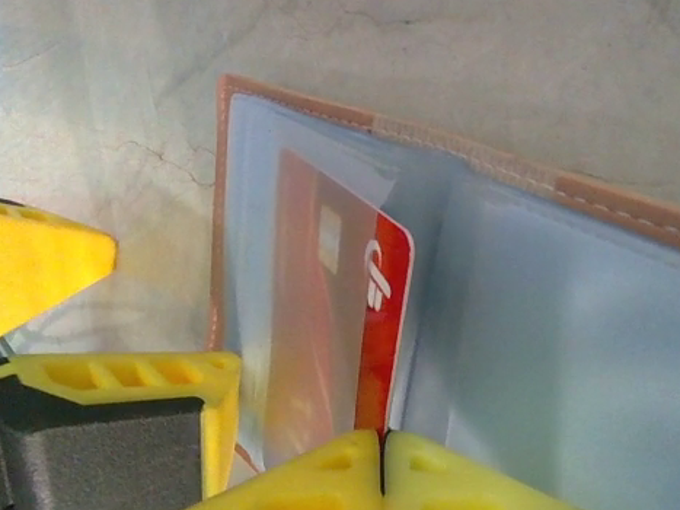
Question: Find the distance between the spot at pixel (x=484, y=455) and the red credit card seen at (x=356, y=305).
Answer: approx. 1.4 inches

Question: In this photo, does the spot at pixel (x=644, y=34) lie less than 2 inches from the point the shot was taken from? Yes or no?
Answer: no

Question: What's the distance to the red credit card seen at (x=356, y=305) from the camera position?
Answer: approx. 4.4 inches

